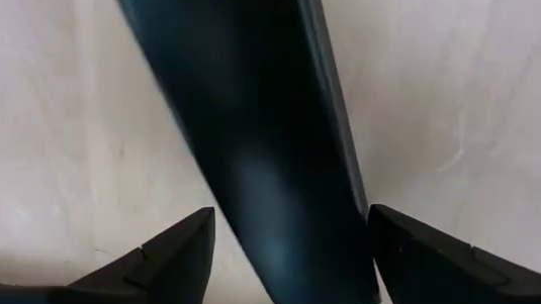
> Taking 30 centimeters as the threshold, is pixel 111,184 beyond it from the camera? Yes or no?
No
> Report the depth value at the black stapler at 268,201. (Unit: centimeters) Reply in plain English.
In this image, the depth of the black stapler at 268,201 is roughly 8.7 centimeters.
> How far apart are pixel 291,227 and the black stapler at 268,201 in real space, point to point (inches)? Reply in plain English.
A string stretched from pixel 291,227 to the black stapler at 268,201 would measure 0.4 inches.
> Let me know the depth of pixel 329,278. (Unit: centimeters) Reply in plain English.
From the lens, pixel 329,278 is about 9.6 centimeters away.
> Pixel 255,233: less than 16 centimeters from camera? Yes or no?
Yes
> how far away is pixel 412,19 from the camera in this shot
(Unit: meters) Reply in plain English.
In this image, the depth of pixel 412,19 is roughly 0.097 meters.
